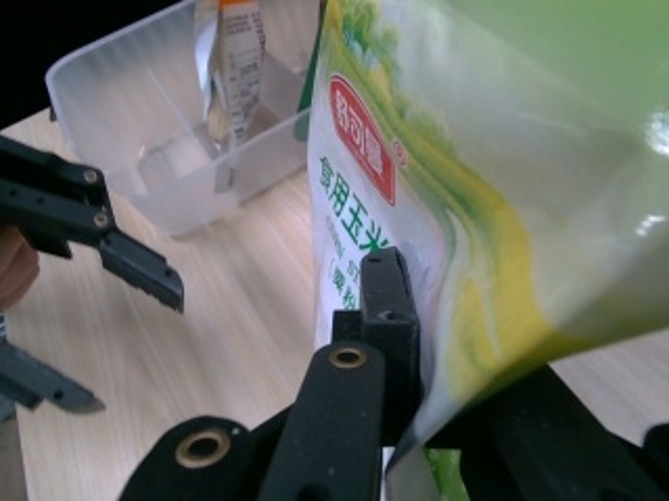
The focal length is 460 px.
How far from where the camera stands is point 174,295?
0.189 m

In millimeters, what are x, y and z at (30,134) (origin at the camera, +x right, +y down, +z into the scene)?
(-312, -119, 480)

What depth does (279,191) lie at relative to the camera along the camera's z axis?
1.127 feet

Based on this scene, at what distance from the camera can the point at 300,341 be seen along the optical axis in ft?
0.859

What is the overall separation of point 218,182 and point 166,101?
133mm

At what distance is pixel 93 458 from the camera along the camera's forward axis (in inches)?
9.78

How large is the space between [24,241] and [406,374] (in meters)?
0.213

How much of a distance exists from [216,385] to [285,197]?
5.65 inches

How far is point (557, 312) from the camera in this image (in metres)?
0.059

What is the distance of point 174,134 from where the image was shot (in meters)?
0.412

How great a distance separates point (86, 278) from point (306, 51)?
275 millimetres

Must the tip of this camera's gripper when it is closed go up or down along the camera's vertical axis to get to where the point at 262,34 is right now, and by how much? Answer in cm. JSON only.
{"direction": "up", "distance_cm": 16.5}

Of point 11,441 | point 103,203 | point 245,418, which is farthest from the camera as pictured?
point 11,441

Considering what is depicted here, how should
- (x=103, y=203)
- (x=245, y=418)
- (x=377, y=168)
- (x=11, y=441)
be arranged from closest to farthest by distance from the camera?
(x=377, y=168) → (x=103, y=203) → (x=245, y=418) → (x=11, y=441)

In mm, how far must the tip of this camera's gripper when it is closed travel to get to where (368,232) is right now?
20

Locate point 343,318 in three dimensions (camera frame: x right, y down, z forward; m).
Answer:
(0.002, 0.013, 0.089)

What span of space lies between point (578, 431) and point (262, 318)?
0.775 feet

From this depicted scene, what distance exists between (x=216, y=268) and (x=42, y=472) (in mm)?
145

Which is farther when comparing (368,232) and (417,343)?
(368,232)

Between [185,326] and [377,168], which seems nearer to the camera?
[377,168]

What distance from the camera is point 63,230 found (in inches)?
7.59

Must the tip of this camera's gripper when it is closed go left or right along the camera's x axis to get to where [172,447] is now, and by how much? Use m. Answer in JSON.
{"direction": "left", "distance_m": 0.034}

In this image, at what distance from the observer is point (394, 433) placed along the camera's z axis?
7.9 centimetres

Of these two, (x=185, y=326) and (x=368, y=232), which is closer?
(x=368, y=232)

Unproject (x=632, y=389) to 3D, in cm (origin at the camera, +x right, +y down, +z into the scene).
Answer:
(13.9, 6.5, 20.4)

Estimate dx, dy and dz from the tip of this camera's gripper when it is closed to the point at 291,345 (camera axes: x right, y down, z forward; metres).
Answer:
(-0.039, 0.048, 0.150)

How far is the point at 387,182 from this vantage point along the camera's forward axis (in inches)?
4.23
